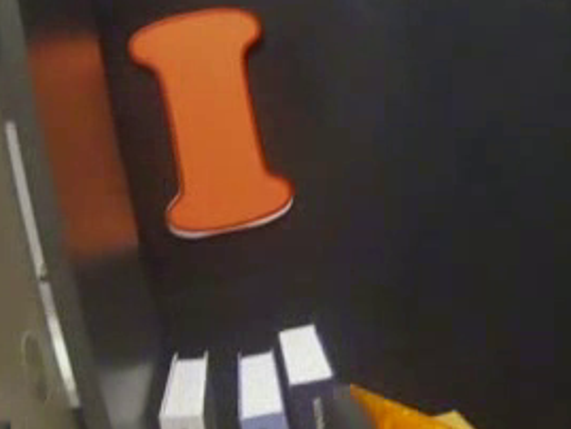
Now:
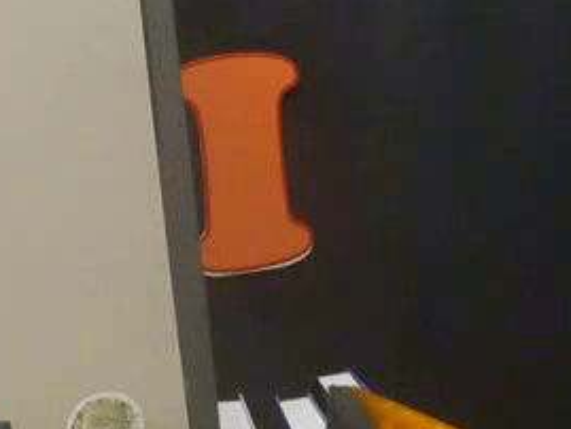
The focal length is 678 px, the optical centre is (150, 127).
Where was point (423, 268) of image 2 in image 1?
[413, 219]
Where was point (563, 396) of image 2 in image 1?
out of view
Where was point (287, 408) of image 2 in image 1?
[245, 365]
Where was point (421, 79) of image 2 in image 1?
[390, 23]
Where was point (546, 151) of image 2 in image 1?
[536, 88]
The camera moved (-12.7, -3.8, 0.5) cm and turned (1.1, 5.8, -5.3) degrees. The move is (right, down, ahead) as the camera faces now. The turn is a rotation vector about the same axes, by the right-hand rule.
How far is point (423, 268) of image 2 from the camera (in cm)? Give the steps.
Same point in image 1: (413, 219)
Lens distortion: too large to triangulate
Depth ≈ 84.8 cm
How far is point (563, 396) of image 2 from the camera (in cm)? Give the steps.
Same point in image 1: out of view, so can't triangulate
Depth ≈ 81.9 cm
